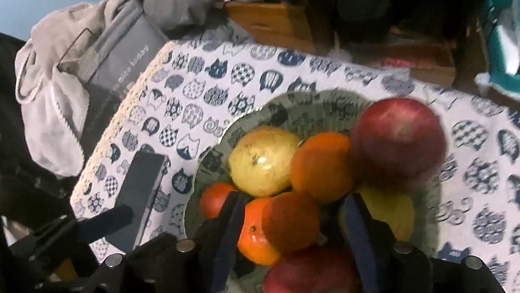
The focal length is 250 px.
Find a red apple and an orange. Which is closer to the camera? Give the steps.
Red apple: pixel (311, 287), depth ≈ 15.7 cm
Orange: pixel (320, 171), depth ≈ 18.9 cm
Compare the depths: 15.7 < 18.9
Closer to the camera: red apple
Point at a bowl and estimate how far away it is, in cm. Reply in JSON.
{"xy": [307, 114], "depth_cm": 30.1}
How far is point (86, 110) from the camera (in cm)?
34.5
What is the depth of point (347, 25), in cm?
68.9
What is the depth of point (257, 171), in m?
0.230
